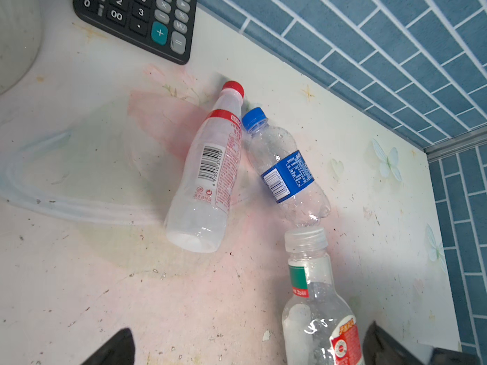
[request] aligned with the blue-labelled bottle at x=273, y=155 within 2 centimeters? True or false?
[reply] False.
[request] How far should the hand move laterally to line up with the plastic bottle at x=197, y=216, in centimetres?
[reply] Left: 4.3 centimeters.
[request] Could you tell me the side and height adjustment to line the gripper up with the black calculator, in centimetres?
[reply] Left: 11.6 centimeters; up: 15.3 centimeters.
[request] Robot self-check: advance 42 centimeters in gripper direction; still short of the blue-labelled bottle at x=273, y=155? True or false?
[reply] False.
